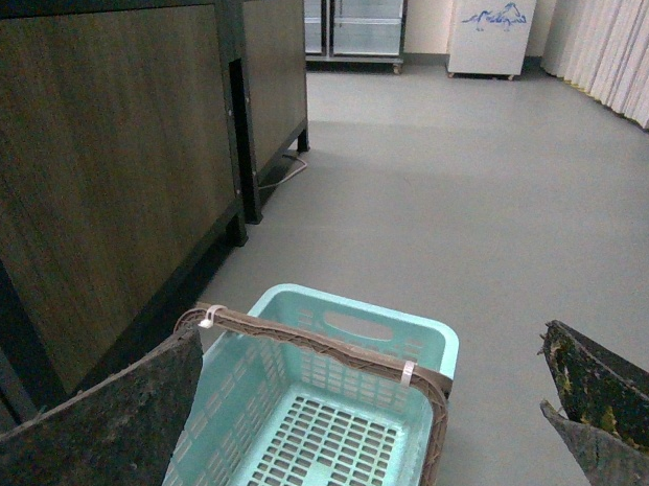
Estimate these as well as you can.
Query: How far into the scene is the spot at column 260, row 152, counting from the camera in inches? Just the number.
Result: 45.4
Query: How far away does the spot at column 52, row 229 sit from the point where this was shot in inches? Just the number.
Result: 19.4
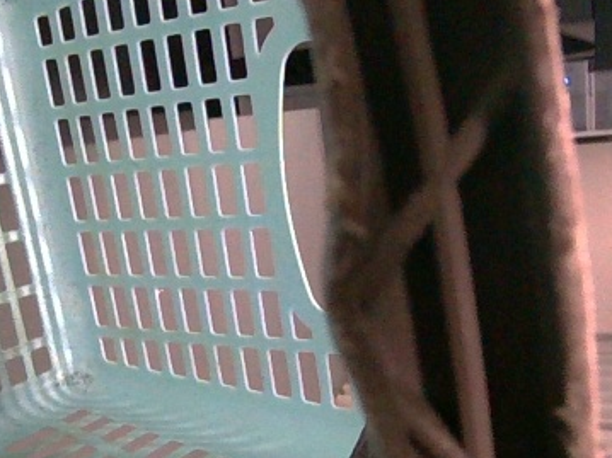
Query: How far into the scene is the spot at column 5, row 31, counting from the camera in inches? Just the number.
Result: 13.3
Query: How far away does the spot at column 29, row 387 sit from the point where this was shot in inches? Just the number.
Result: 14.0
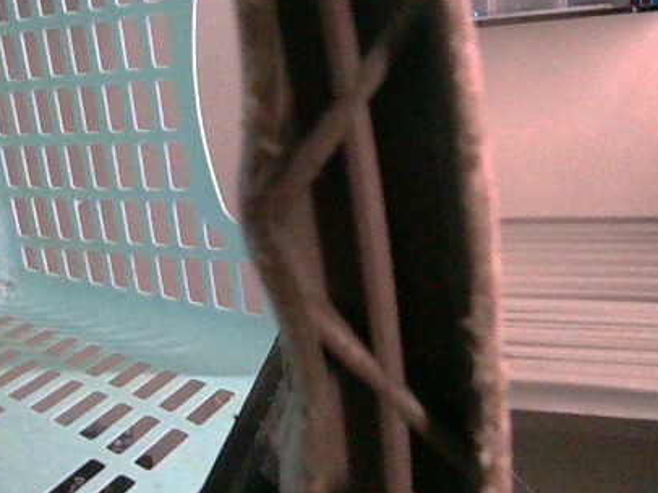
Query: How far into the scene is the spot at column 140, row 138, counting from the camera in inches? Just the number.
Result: 11.4
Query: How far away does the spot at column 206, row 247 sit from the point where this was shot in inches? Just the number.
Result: 11.8
